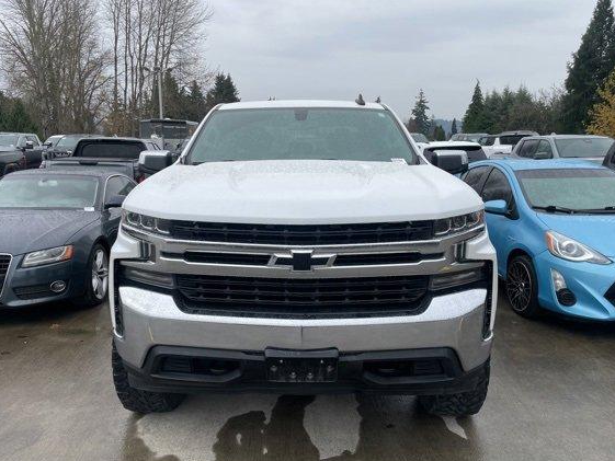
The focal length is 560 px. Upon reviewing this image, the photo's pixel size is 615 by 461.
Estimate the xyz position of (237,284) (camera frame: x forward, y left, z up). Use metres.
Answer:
(2.75, 0.35, -0.26)

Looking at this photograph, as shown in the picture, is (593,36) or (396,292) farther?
(593,36)

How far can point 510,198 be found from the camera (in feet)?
19.7

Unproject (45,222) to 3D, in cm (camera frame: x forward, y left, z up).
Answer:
(566, 268, 8)

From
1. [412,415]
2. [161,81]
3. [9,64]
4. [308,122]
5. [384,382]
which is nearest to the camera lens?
[384,382]

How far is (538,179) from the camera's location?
6.11 meters

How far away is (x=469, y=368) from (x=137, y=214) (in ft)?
6.13

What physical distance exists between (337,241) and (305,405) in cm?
146

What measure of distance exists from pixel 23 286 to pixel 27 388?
141 cm

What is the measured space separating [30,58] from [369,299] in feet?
136

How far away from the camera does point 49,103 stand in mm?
39406

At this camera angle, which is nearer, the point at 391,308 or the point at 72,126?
the point at 391,308

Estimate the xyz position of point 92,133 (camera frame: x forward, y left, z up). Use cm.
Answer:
(4339, 1681, 763)

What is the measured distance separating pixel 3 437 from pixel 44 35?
131 ft

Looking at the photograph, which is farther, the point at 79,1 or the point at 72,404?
the point at 79,1

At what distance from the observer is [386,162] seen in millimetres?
3873

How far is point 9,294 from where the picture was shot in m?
4.97

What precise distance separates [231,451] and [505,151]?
19863 mm

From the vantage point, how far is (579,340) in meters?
4.94

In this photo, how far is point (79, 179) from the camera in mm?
6769

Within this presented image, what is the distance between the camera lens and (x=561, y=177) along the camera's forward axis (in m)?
6.09

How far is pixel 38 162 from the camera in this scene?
1832 centimetres

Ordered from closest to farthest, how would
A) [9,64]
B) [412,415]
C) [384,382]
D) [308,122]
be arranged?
[384,382] → [412,415] → [308,122] → [9,64]
